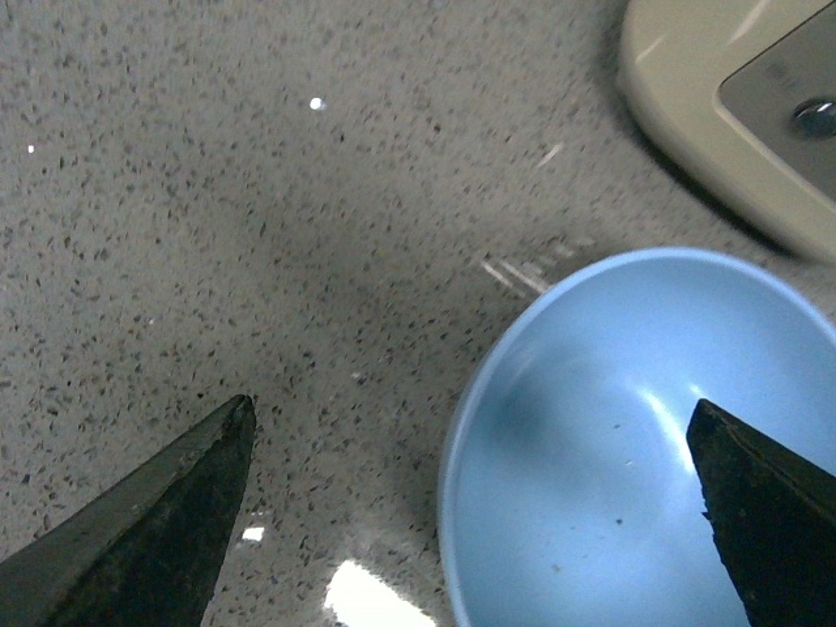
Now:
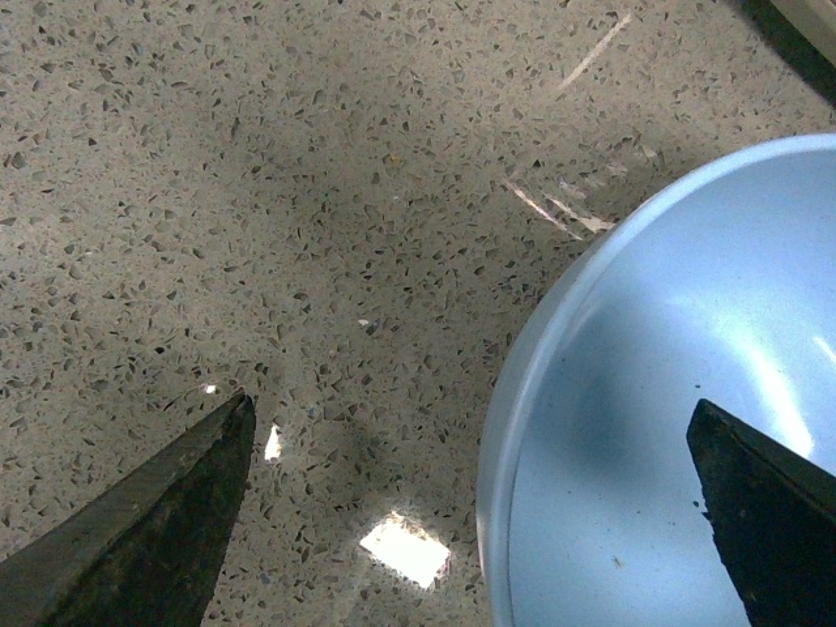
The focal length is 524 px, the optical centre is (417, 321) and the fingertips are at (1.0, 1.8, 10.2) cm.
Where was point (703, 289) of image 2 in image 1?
[612, 348]
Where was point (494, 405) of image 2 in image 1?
[449, 433]
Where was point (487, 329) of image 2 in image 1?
[451, 381]
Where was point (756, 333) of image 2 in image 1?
[657, 385]
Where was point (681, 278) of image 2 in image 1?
[593, 342]
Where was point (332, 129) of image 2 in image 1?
[334, 232]
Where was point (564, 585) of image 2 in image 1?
[513, 584]
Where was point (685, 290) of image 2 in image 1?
[598, 350]
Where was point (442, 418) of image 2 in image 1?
[415, 451]
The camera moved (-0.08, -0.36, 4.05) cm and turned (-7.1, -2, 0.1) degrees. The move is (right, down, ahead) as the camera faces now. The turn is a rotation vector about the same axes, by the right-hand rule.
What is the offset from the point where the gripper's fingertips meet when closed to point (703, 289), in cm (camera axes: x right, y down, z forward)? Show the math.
Same point in image 1: (612, 348)
Lens distortion: small
With the camera's turn undone = (612, 348) rotated by (7.1, 2, -0.1) degrees = (633, 283)
Parallax in x = 633 - 703 = -70 px
Pixels from centre = 633 - 417 = 216 px
Depth = (focal length × move right - pixels from centre × move ahead) / parallax = (524 × (-0.08) - 216 × 4.05) / (-70) = (-41.92 - 874.8) / (-70) = -916.72 / (-70) = 13.1 cm
Right of the camera = (x - centre x) × depth / focal length = (703 - 417) × 13.1 / 524 = 7.1 cm
Down from the camera = (y - centre y) × depth / focal length = (289 - 321) × 13.1 / 524 = -0.8 cm
From the fingertips = (right, down, depth) - fingertips = (7.1, -0.8, 13.1) - (1.0, 1.8, 10.2) = (6.1, -2.6, 2.9) cm
Between the fingers? no
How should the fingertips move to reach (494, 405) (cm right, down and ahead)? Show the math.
Same point in image 1: (449, 433)
Lens distortion: small
With the camera's turn undone = (449, 433) rotated by (7.1, 2, -0.1) degrees = (467, 367)
Parallax in y = 367 - 405 = -38 px
Pixels from centre = 367 - 321 = 46 px
Depth = (focal length × move down - pixels from centre × move ahead) / parallax = (524 × (-0.36) - 46 × 4.05) / (-38) = (-188.64 - 186.3) / (-38) = -374.94 / (-38) = 9.9 cm
Right of the camera = (x - centre x) × depth / focal length = (494 - 417) × 9.9 / 524 = 1.5 cm
Down from the camera = (y - centre y) × depth / focal length = (405 - 321) × 9.9 / 524 = 1.6 cm
From the fingertips = (right, down, depth) - fingertips = (1.5, 1.6, 9.9) - (1.0, 1.8, 10.2) = (0.5, -0.2, -0.3) cm
Between the fingers? yes
